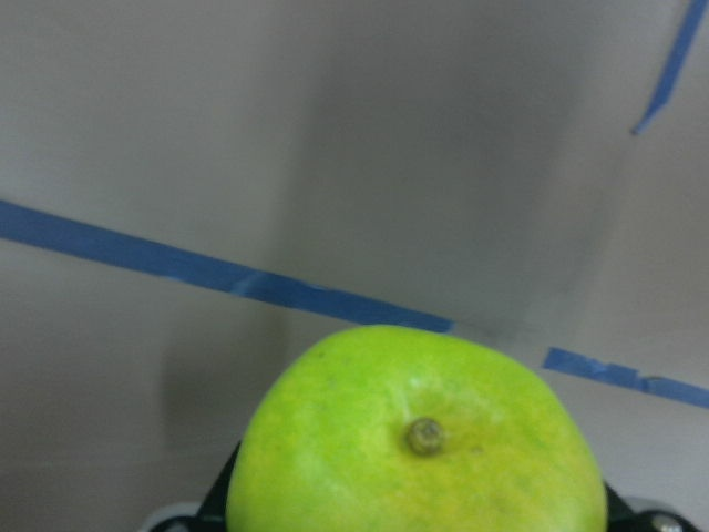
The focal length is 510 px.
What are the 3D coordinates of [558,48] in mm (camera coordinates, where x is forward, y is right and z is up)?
(190, 75, 82)

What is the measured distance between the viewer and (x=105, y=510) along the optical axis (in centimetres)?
16.7

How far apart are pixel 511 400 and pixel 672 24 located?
183 millimetres

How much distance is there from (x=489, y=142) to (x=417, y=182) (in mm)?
32

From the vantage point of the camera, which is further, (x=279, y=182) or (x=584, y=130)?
(x=584, y=130)

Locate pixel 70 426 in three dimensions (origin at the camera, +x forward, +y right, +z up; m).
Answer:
(0.158, -0.088, -0.049)

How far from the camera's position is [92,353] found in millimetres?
155

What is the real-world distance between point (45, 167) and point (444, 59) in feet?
0.421

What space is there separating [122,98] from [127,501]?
128 mm

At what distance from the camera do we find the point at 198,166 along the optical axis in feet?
0.510

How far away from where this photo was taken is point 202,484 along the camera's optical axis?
177 mm

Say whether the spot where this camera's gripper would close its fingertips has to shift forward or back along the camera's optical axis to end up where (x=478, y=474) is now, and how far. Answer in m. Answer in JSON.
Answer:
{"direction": "back", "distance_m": 0.059}

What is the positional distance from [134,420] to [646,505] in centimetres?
24.6

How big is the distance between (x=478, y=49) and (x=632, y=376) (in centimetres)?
16.7

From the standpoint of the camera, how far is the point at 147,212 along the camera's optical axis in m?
0.153

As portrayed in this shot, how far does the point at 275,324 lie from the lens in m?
0.174

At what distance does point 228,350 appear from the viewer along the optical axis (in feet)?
0.559

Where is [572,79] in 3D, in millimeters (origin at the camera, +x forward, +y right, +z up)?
(196, 82, 72)

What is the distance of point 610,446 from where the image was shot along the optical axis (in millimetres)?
248

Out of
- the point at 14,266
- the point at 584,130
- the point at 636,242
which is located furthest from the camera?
the point at 636,242

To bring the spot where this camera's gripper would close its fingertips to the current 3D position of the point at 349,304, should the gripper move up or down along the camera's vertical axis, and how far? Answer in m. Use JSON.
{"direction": "up", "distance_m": 0.045}

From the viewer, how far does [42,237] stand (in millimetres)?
145

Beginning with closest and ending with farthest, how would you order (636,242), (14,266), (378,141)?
(14,266) → (378,141) → (636,242)

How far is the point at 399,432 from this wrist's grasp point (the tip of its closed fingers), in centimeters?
6.0

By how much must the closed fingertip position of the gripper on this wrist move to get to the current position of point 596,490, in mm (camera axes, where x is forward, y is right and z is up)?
(-42, 43, 6)

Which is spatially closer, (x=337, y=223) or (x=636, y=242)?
(x=337, y=223)

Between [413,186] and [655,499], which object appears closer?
[413,186]
